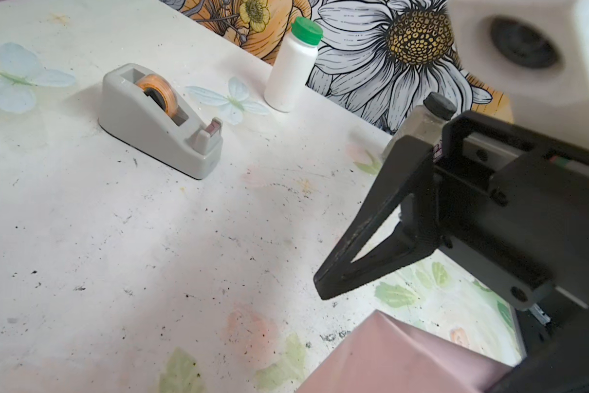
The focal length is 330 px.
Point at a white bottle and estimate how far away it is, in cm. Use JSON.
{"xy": [298, 53], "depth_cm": 42.5}
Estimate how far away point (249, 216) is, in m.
0.329
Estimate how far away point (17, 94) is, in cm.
31.4
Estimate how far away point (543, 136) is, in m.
0.126
